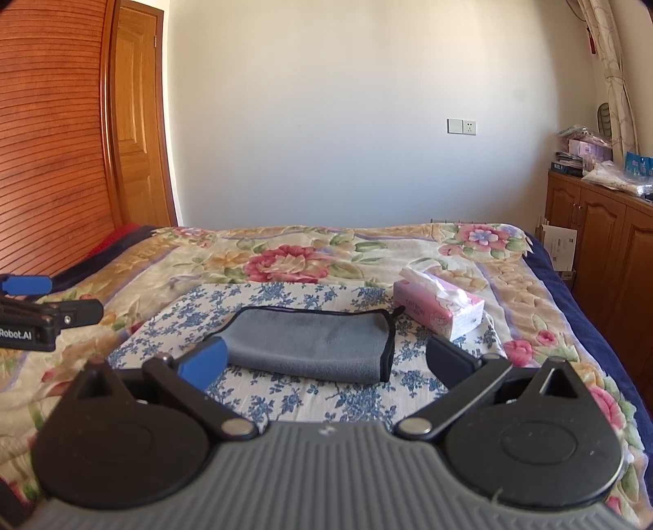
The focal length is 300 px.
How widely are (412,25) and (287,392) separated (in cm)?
187.1

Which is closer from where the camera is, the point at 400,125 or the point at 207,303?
the point at 207,303

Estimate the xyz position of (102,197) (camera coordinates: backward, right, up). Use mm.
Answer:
(-886, -851, 261)

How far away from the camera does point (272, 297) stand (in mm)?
651

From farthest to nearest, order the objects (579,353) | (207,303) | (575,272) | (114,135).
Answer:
(575,272), (114,135), (207,303), (579,353)

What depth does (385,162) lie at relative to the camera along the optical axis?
1645 mm

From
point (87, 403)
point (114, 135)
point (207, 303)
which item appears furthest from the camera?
point (114, 135)

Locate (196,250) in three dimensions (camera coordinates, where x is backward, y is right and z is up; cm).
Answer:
(-99.1, -46.3, 5.9)

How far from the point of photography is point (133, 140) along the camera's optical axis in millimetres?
1510

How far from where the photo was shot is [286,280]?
75.8 cm

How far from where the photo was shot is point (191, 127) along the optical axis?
5.796ft

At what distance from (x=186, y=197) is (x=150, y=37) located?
1289 millimetres

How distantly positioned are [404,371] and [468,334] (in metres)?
0.15

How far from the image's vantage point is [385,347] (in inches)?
17.87

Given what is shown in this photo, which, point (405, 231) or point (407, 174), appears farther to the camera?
point (407, 174)

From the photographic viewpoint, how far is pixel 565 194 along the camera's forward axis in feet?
4.09

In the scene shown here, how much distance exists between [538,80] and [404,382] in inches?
74.76

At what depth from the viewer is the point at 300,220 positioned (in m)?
1.89

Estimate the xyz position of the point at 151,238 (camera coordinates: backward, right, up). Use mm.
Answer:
(-1003, -668, 107)

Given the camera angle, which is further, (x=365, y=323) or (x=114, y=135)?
(x=114, y=135)

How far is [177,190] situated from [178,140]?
14.87 inches

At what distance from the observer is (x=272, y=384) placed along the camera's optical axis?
402 millimetres

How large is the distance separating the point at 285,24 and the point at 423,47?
840 mm
